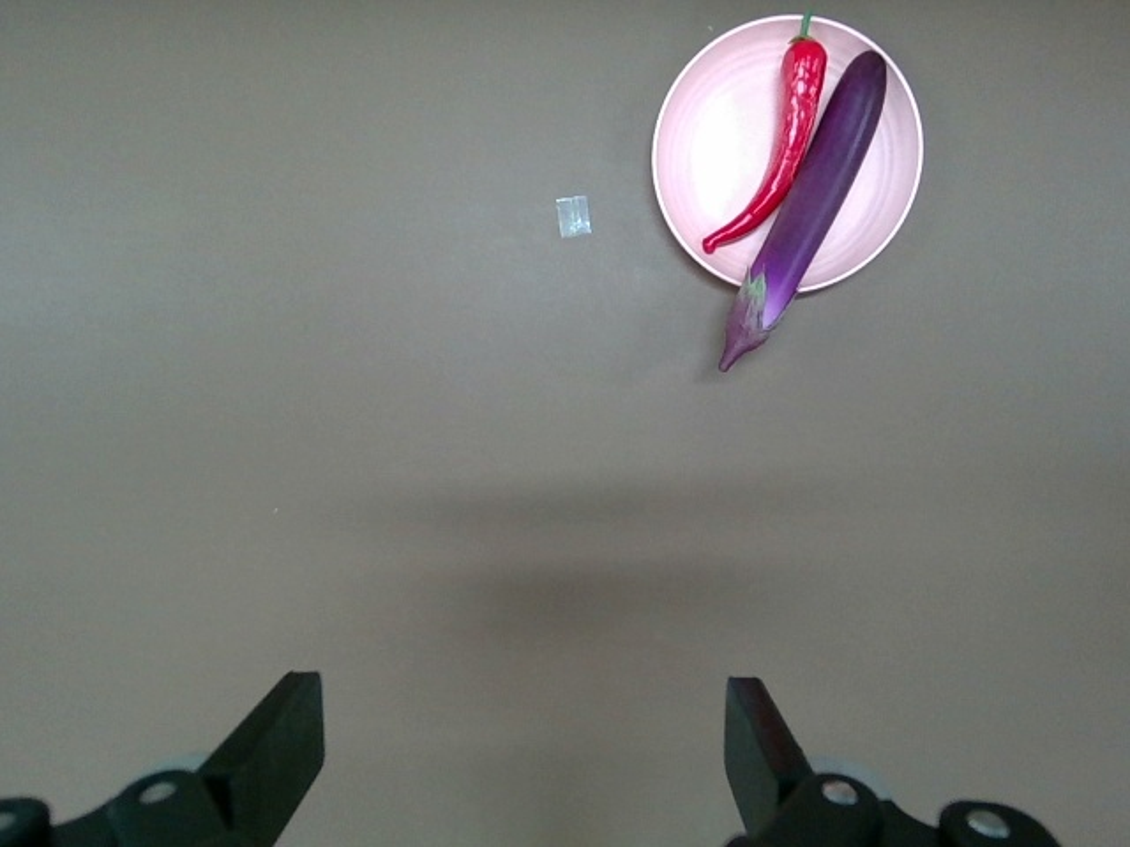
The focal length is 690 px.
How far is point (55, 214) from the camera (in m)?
0.56
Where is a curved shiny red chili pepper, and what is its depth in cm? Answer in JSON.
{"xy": [806, 60], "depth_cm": 48.9}
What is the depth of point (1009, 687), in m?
0.57
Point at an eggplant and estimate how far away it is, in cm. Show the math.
Pixel: (850, 122)
Endpoints: (737, 358), (881, 57)
Size in pixels = sqrt((881 - 737)**2 + (358 - 57)**2) = 334 px
Physical size ~ 23.7 cm
Depth = focal length * physical size / size in pixels = 690 * 23.7 / 334 = 49.0 cm
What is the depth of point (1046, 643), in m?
0.56
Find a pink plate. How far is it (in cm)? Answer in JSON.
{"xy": [715, 127], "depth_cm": 51.8}
